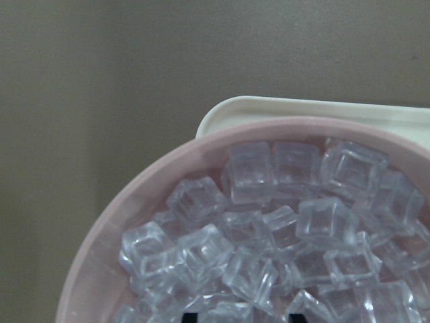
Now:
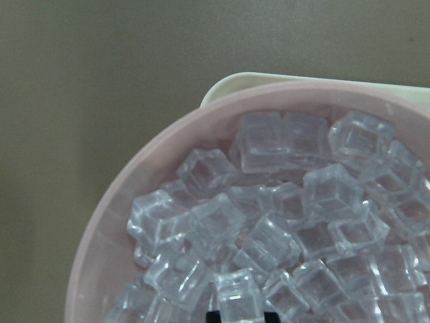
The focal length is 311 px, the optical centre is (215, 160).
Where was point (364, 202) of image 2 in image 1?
[359, 234]
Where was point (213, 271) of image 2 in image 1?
[204, 301]
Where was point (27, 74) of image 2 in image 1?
[31, 99]
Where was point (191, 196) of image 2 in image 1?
[182, 226]
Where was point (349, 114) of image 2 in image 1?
[340, 144]
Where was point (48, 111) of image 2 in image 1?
[51, 135]
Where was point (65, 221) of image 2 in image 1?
[67, 243]
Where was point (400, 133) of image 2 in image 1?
[394, 164]
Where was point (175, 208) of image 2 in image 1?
[164, 241]
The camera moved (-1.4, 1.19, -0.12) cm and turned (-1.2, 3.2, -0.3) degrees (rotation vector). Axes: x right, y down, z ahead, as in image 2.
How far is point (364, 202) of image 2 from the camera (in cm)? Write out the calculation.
Same point in image 1: (359, 234)
Lens distortion: small
Corrected for the turn = (359, 234) rotated by (1.2, -3.2, 0.3) degrees = (337, 226)
Shift in x = 337 - 364 = -27 px
Pixels from centre = 337 - 215 = 122 px
Depth = (focal length × move right - pixels from centre × move ahead) / shift = (311 × (-1.4) - 122 × (-0.12)) / (-27) = (-435.4 - (-14.64)) / (-27) = -420.76 / (-27) = 15.6 cm
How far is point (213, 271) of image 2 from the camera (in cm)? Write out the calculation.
Same point in image 1: (204, 301)
Lens distortion: small
Corrected for the turn = (204, 301) rotated by (1.2, -3.2, 0.3) degrees = (186, 294)
Shift in x = 186 - 213 = -27 px
Pixels from centre = 186 - 215 = -29 px
Depth = (focal length × move right - pixels from centre × move ahead) / shift = (311 × (-1.4) - (-29) × (-0.12)) / (-27) = (-435.4 - 3.48) / (-27) = -438.88 / (-27) = 16.3 cm
